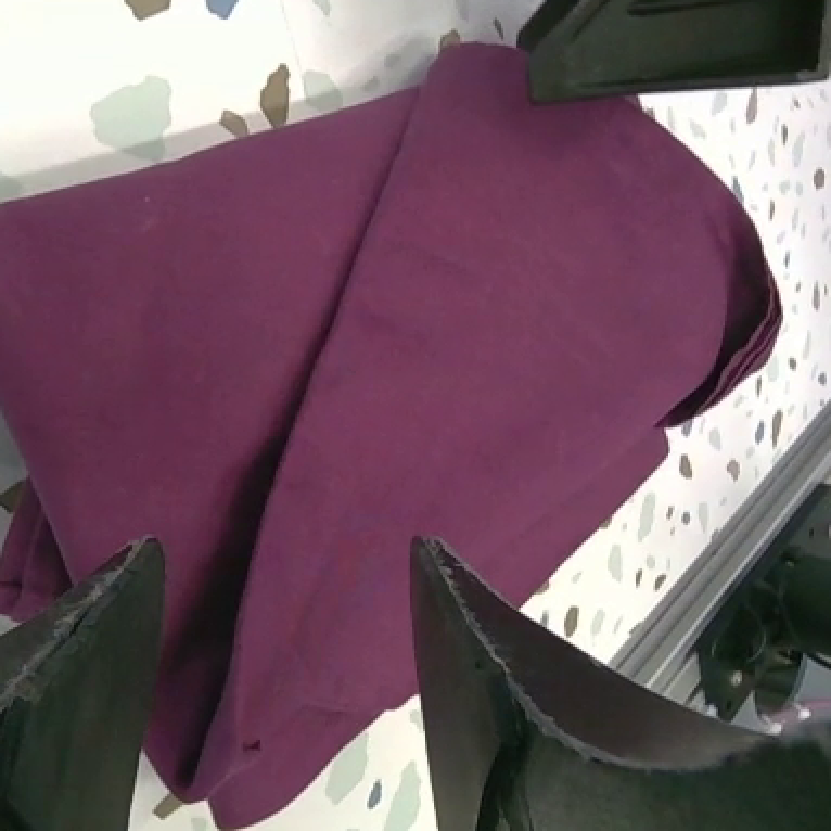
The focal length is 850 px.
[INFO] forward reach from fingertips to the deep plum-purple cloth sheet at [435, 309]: 11.4 centimeters.
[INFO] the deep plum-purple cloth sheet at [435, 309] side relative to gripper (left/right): Right.
